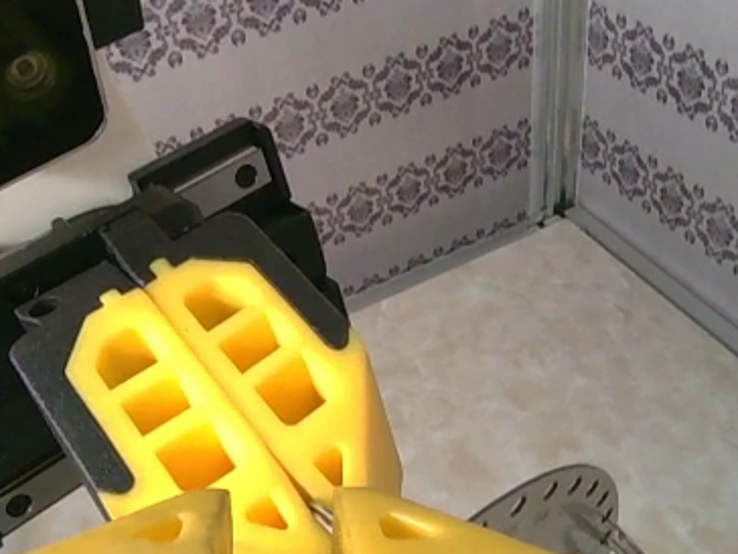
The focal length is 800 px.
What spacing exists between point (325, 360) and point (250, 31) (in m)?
0.609

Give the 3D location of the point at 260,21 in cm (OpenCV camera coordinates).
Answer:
(-9.6, -22.6, 68.7)

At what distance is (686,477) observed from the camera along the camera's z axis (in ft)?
2.250

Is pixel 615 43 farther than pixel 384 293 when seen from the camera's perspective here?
No

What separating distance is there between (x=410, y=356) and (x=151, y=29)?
1.304 feet

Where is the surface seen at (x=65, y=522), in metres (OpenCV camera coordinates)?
(-0.271, 0.220, 0.701)

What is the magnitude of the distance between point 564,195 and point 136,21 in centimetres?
86.9

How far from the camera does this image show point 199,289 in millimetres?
144

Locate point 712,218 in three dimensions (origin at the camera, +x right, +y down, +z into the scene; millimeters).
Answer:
(322, -57, 788)

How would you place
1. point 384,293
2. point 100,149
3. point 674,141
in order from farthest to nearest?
point 384,293, point 674,141, point 100,149

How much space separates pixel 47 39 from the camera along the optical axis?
0.125 metres

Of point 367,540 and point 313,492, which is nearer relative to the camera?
point 367,540

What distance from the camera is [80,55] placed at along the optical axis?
0.132m

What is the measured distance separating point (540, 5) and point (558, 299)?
0.985 feet

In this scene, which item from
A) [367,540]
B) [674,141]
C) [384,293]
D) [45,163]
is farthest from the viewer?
[384,293]

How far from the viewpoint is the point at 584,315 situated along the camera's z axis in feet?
2.703

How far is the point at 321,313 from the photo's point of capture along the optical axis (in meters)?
0.140

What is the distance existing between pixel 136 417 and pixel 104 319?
0.065 feet

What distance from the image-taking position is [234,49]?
2.268 feet

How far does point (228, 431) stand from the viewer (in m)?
0.126

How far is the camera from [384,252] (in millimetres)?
933

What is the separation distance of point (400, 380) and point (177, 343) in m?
0.662

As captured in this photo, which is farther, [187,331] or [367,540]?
[187,331]
